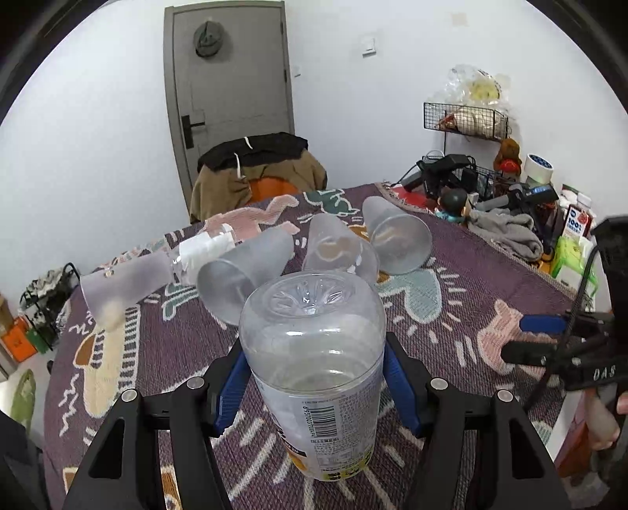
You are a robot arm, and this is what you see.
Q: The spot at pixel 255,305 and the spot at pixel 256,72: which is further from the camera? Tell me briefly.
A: Probably the spot at pixel 256,72.
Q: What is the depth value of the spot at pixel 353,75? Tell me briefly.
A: The depth is 0.926m.
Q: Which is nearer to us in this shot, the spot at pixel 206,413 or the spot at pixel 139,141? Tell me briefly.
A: The spot at pixel 206,413, it seems.
